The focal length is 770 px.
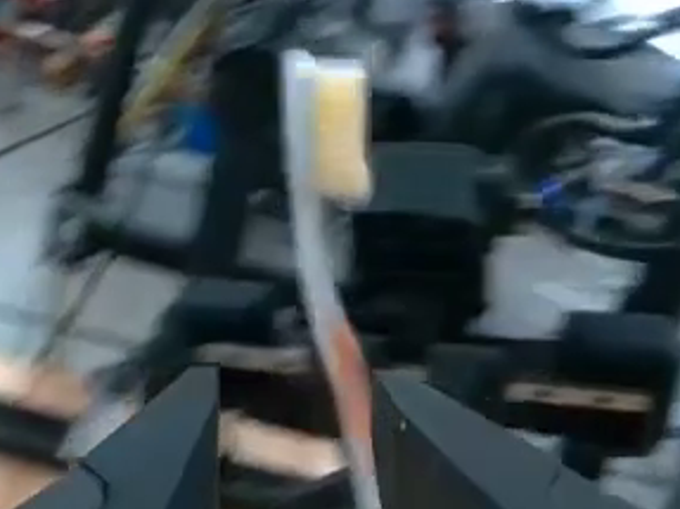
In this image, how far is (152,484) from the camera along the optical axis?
69 mm

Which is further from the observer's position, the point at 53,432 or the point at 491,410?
the point at 53,432

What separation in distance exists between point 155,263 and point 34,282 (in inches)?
92.79

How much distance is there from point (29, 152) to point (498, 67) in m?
5.081

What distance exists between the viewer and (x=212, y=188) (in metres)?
0.624

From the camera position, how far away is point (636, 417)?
294 mm

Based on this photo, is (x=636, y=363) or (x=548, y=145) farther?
(x=548, y=145)

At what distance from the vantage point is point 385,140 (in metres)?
0.371

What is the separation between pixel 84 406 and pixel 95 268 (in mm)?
311

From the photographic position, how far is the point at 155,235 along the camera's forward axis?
946 mm

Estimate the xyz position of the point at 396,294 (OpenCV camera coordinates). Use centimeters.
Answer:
(2.1, 1.5, 30.1)

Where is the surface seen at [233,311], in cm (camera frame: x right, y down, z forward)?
(-4.2, 2.2, 29.6)

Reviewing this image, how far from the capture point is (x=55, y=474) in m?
0.638

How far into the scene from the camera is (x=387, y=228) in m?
0.282

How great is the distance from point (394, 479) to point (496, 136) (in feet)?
0.850

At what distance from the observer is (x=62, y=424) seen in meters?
0.691

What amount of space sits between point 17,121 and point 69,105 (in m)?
0.429

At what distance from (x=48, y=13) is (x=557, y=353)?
221.09 inches

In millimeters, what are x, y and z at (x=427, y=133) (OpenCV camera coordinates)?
(38, -55, 357)

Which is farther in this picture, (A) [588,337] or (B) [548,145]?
(B) [548,145]

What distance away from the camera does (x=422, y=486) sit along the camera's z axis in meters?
0.087

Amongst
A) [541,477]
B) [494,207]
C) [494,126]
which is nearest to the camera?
[541,477]

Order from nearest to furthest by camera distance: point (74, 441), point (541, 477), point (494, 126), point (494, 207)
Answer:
1. point (541, 477)
2. point (494, 207)
3. point (494, 126)
4. point (74, 441)
